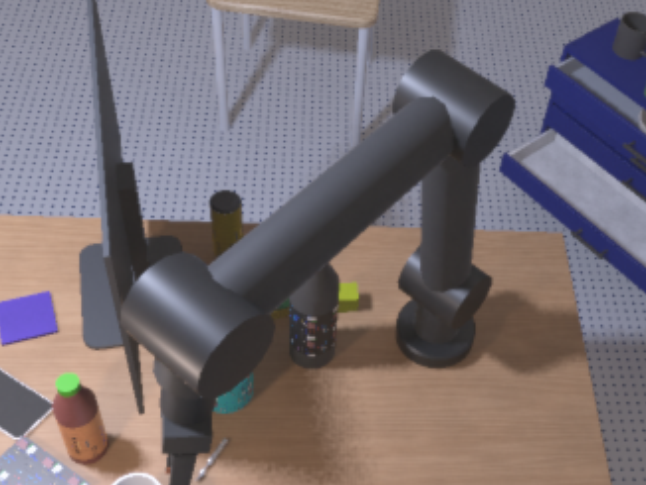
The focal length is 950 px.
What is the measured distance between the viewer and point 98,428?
4.667 ft

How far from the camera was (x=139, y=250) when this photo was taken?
5.104 feet

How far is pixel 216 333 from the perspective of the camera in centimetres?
92.9

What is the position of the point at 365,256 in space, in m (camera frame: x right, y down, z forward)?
(0.079, 0.024, 1.739)

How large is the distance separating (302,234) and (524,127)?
202.0cm

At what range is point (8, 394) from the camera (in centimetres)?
153.5

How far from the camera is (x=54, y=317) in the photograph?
5.347 feet

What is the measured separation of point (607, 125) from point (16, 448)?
5.165 ft

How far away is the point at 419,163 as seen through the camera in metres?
1.089

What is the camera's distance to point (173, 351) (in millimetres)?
947

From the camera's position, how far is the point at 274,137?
9.270 feet

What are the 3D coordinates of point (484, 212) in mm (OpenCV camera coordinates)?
(457, -85, 2662)

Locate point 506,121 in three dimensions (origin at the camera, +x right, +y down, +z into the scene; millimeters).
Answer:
(227, -151, 1162)

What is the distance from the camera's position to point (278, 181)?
2.714 metres
